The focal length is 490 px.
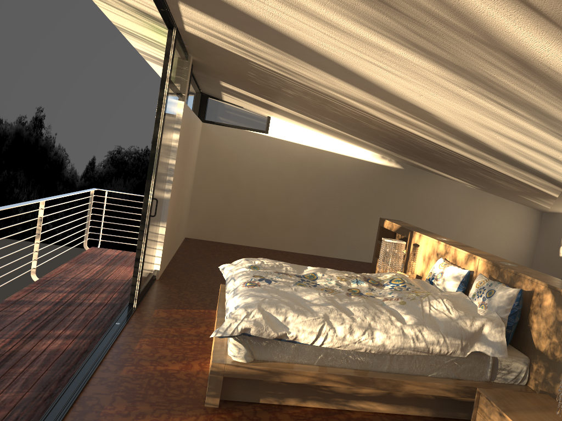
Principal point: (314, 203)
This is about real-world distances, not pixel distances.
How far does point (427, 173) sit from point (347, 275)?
5194mm

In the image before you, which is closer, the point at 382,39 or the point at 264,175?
the point at 382,39

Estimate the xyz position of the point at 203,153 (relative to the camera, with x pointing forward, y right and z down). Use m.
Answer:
(8.21, -1.89, -0.84)

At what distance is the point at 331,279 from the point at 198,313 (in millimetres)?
1336

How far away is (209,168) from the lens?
8249 mm

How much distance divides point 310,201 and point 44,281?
15.6ft

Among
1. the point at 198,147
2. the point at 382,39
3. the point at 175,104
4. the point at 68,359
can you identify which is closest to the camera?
the point at 382,39

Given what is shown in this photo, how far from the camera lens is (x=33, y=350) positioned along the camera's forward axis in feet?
10.4

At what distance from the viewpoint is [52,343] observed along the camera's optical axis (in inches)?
130

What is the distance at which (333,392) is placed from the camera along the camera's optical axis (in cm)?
303

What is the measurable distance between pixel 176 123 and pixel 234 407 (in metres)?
3.20

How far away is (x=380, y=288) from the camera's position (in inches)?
159

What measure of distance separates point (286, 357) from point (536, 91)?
7.11ft

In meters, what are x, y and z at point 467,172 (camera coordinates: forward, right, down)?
(7.28, 2.30, -0.46)

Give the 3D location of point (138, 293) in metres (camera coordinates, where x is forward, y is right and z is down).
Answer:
(4.28, -1.56, 0.79)

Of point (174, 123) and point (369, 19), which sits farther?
point (174, 123)

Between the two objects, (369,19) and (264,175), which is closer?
(369,19)

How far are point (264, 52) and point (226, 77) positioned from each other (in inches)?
76.0

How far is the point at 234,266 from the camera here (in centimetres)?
425

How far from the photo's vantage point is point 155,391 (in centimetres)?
291

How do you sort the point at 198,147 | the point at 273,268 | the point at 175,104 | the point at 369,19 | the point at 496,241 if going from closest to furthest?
the point at 369,19 → the point at 273,268 → the point at 175,104 → the point at 198,147 → the point at 496,241

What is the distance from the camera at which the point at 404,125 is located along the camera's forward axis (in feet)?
17.0

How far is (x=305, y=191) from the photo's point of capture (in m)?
8.55
